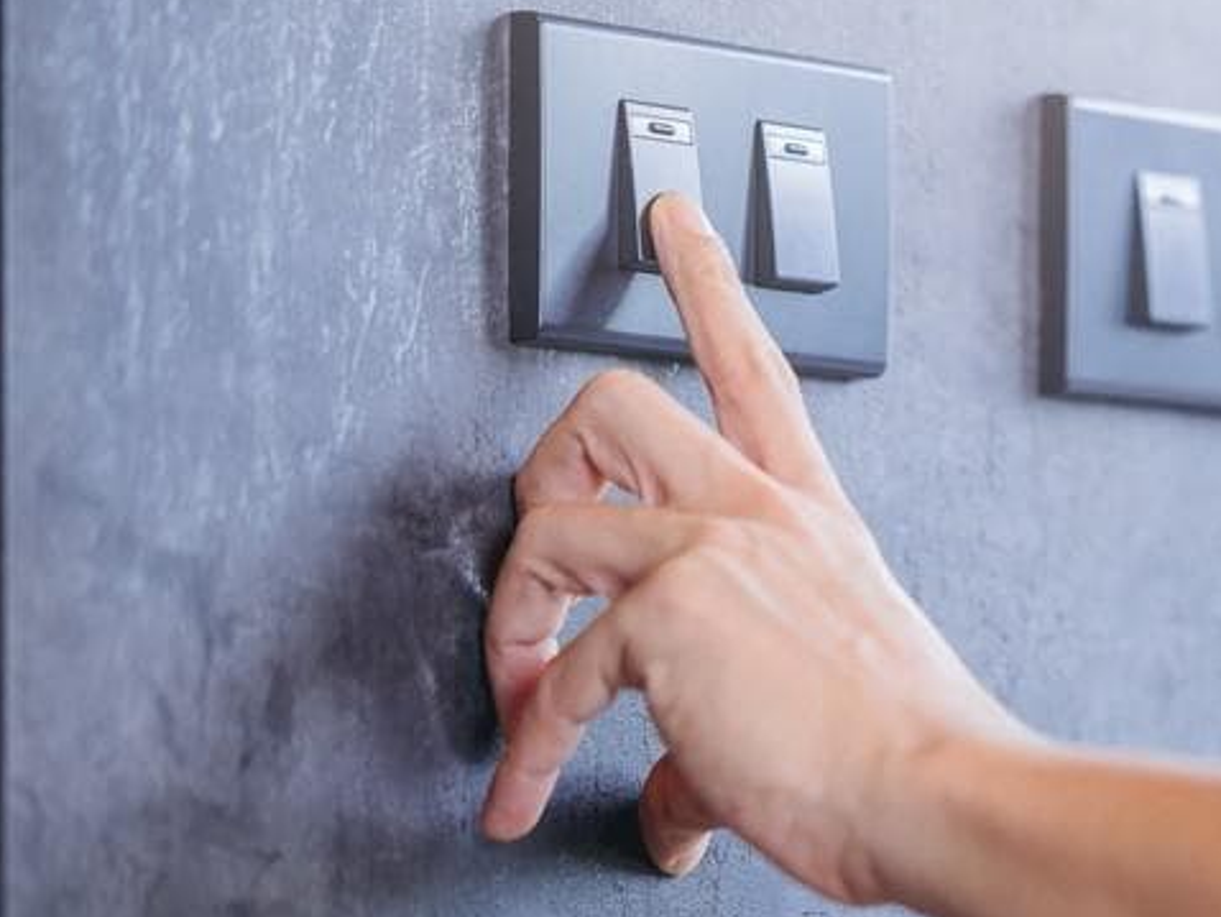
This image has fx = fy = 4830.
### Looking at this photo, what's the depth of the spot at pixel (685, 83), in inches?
51 in

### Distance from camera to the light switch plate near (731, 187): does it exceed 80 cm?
yes

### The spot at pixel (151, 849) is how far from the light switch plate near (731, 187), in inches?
10 in

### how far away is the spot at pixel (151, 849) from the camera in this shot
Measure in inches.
47 in

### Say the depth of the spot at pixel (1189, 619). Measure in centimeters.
146 cm

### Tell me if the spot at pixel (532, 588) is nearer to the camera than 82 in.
yes

